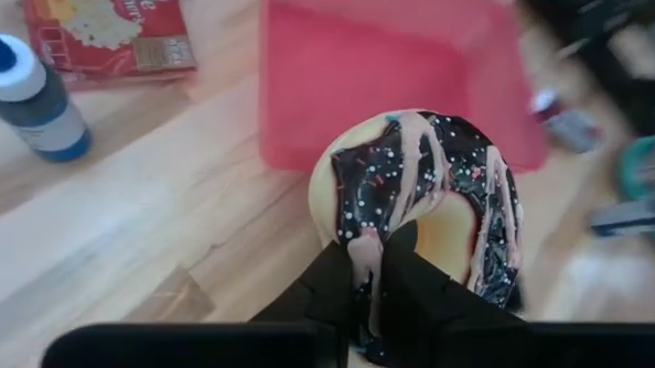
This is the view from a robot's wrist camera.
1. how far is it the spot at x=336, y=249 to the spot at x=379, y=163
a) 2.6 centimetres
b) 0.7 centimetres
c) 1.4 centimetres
a
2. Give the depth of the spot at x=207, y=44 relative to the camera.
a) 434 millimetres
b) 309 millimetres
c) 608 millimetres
b
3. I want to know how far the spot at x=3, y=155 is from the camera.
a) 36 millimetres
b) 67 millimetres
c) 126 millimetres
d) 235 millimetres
d
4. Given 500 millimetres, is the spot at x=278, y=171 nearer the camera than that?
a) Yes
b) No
a
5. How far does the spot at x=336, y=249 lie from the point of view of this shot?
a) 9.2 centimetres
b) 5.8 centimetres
a
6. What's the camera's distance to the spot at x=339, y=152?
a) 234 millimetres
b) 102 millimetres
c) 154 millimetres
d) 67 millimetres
b
